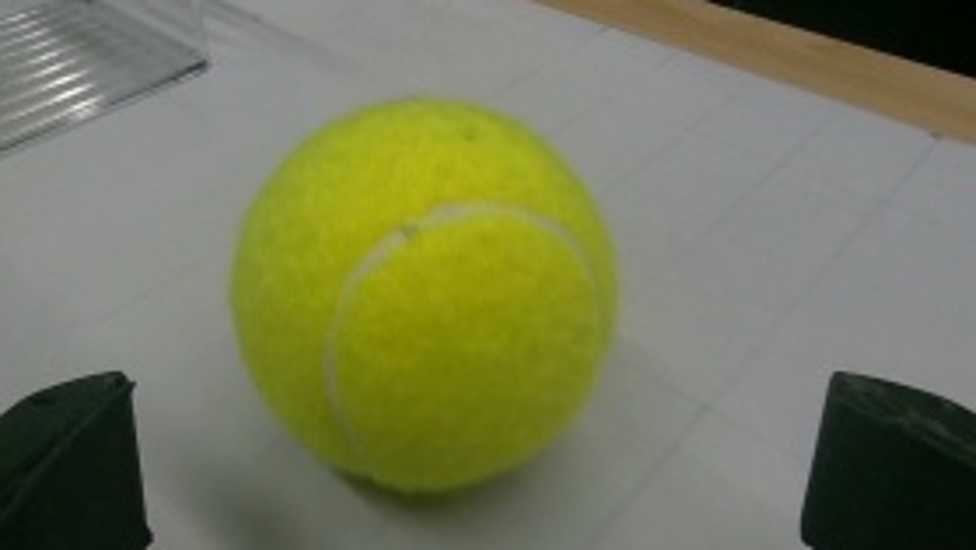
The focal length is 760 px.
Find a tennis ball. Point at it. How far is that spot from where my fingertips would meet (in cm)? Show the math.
Where the fingertips would meet: at (471, 432), depth ≈ 11.2 cm
Tennis ball: at (425, 278), depth ≈ 10.4 cm
Ahead = object depth - fingertip depth = 10.4 - 11.2 = -0.8 cm
Right of the fingertips ≈ -0.7 cm
Down from the fingertips ≈ -2.2 cm
Distance = √(ahead² + right² + down²) = √((-0.8)² + (-0.7)² + (-2.2)²) = 2.4 cm
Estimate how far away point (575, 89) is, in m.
0.256
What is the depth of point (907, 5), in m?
1.252
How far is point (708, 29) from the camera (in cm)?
31.2
